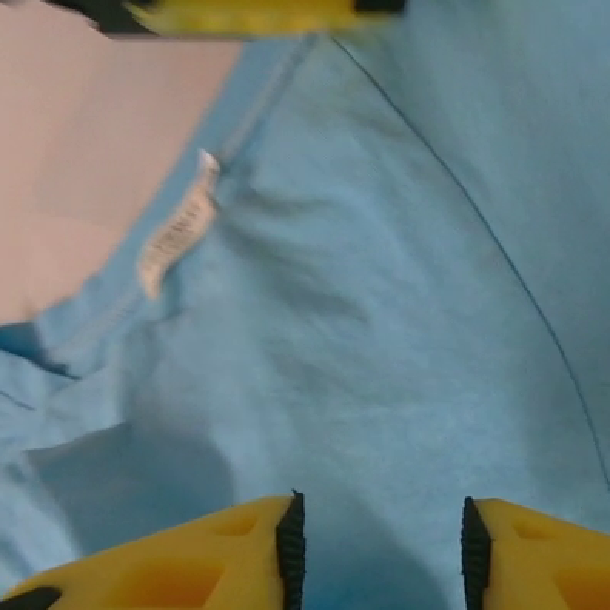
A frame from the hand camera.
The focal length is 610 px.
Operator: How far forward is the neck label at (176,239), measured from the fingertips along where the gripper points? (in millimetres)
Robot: About 103 mm
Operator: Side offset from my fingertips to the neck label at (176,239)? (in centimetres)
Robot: Left: 6.3 cm
